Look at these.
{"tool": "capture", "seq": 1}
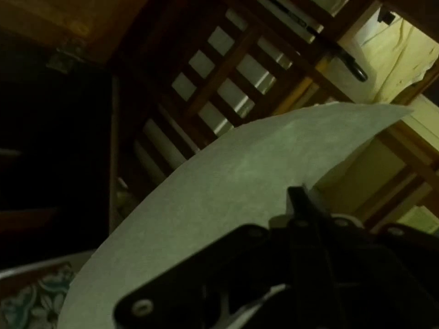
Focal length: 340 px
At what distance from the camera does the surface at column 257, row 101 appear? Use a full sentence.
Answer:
Seen from the camera, the surface at column 257, row 101 lies at a depth of 100.5 cm.
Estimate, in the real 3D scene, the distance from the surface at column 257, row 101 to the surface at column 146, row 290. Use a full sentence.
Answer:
In the real scene, the surface at column 257, row 101 and the surface at column 146, row 290 are separated by 94.8 cm, point to point.
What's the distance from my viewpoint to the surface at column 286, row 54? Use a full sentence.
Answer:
The camera is separated from the surface at column 286, row 54 by 95.1 cm.
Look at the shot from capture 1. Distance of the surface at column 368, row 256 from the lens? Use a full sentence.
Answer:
Along the camera's viewing axis, the surface at column 368, row 256 is 9.6 cm out.
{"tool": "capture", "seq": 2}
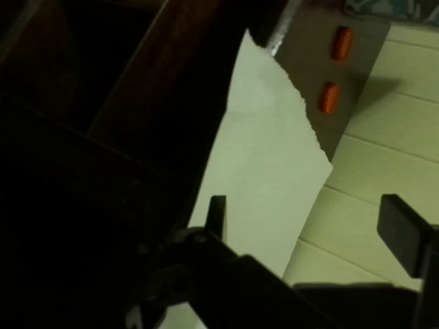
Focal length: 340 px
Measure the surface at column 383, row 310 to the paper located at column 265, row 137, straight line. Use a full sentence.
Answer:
The 3D distance between the surface at column 383, row 310 and the paper located at column 265, row 137 comes to 16.2 cm.
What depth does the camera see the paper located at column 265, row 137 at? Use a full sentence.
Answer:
Looking through the camera, the paper located at column 265, row 137 is about 23.5 cm away.
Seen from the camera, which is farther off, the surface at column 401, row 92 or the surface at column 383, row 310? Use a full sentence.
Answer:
Checking the surface at column 401, row 92 against the surface at column 383, row 310, the farther from the camera turns out to be the surface at column 401, row 92.
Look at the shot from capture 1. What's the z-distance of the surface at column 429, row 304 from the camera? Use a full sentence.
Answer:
The depth of the surface at column 429, row 304 is 7.3 cm.
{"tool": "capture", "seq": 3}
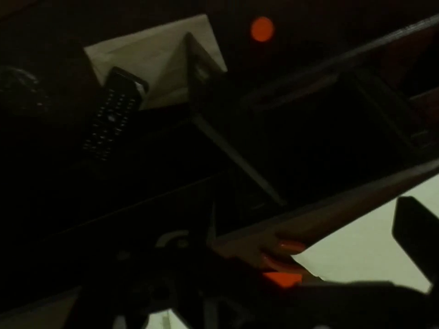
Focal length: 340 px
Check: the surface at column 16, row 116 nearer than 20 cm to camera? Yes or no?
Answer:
no
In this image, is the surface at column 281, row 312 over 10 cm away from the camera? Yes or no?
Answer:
no
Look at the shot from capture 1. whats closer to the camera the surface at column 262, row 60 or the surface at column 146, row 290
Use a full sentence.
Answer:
In the depth comparison of the surface at column 262, row 60 and the surface at column 146, row 290, the closer one is the surface at column 146, row 290.
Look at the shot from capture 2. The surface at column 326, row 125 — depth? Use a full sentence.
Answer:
The distance from the camera to the surface at column 326, row 125 comes out to 37.0 cm.
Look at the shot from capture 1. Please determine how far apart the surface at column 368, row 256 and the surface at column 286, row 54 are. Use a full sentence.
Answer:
The distance separating the surface at column 368, row 256 and the surface at column 286, row 54 is roughly 93.3 cm.
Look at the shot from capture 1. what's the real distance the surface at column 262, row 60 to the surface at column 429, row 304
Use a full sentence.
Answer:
From the surface at column 262, row 60 to the surface at column 429, row 304 it is 99.9 cm.
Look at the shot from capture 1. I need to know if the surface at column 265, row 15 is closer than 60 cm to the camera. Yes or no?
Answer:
no
